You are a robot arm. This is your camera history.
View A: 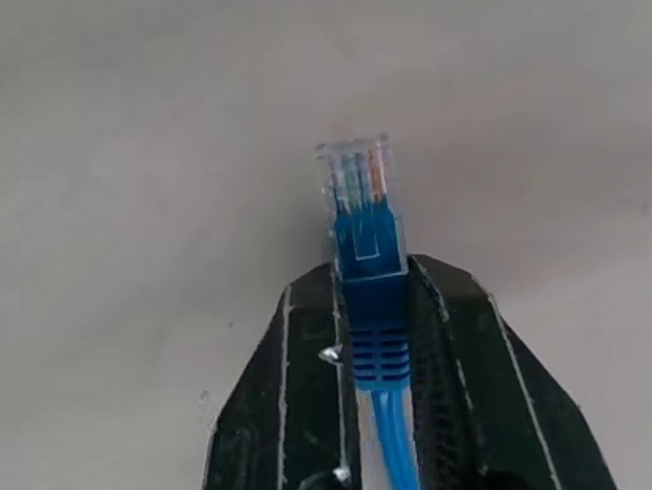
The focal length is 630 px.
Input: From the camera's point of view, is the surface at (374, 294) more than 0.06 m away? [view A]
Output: Yes
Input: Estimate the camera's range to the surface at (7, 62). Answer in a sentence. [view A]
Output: The estimated depth of the surface at (7, 62) from the camera is 0.089 m.
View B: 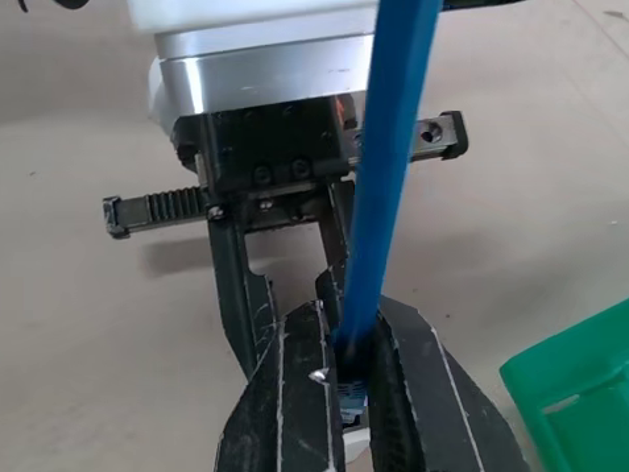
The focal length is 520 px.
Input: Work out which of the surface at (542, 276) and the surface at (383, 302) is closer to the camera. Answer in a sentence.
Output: When the surface at (542, 276) and the surface at (383, 302) are compared by distance to the camera, the closer is the surface at (383, 302).
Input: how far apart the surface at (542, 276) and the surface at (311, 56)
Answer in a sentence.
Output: From the surface at (542, 276) to the surface at (311, 56) it is 0.122 m.
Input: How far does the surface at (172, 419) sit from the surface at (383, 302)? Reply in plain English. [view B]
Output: Straight-line distance, the surface at (383, 302) to the surface at (172, 419): 0.088 m.
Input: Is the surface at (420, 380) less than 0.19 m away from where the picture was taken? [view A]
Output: Yes
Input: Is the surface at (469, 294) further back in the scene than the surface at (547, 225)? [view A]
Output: No
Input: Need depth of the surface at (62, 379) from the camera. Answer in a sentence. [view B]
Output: Seen from the camera, the surface at (62, 379) lies at a depth of 0.147 m.
